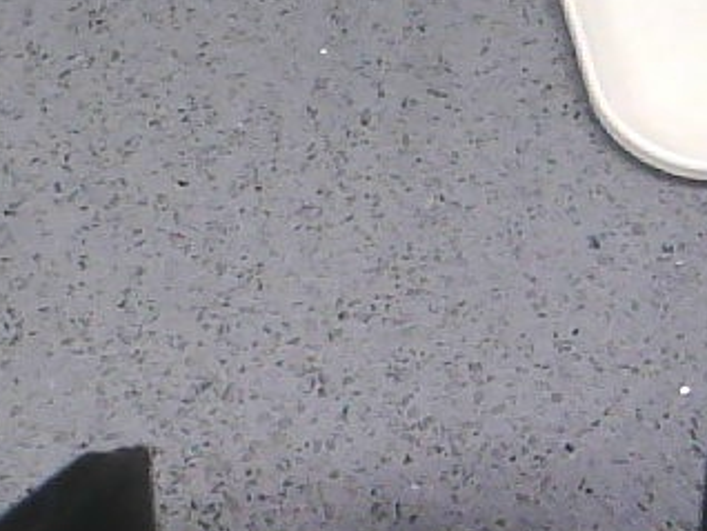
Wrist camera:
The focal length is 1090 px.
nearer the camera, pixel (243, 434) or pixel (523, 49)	pixel (243, 434)
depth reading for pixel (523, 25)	33.1 centimeters
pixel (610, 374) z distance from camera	27.9 centimeters
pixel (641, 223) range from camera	30.0 centimeters
